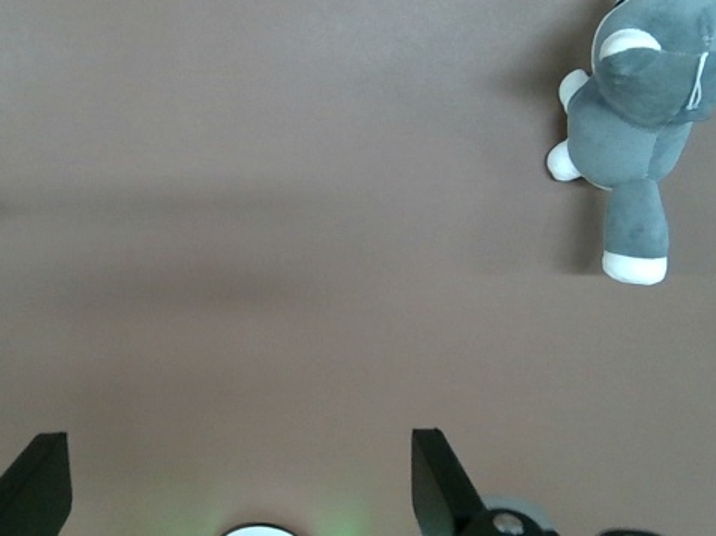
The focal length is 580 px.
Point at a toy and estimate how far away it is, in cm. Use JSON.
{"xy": [674, 45], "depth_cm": 43.9}
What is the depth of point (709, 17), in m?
0.43
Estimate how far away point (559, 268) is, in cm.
63.0
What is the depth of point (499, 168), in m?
0.61
